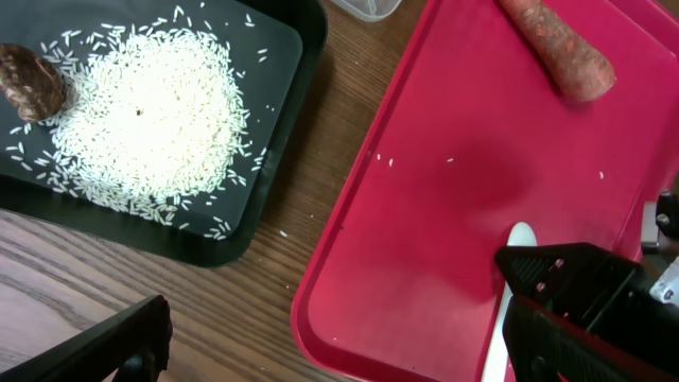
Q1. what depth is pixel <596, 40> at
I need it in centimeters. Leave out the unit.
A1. 32.2

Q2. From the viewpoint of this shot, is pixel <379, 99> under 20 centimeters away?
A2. Nope

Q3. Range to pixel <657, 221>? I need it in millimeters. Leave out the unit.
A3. 220

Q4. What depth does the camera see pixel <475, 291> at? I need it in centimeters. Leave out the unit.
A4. 30.7

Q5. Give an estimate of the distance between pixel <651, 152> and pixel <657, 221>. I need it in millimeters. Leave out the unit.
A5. 181

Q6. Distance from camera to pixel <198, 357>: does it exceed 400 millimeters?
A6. Nope

